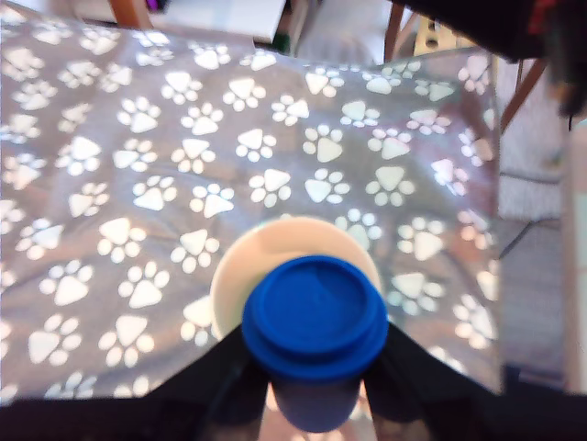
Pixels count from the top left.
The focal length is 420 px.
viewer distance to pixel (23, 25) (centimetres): 38.9
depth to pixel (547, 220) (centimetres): 101.2
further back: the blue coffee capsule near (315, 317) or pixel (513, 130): pixel (513, 130)
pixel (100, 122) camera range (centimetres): 33.4
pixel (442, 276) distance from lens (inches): 10.8
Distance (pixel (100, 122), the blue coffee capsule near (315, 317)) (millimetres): 307
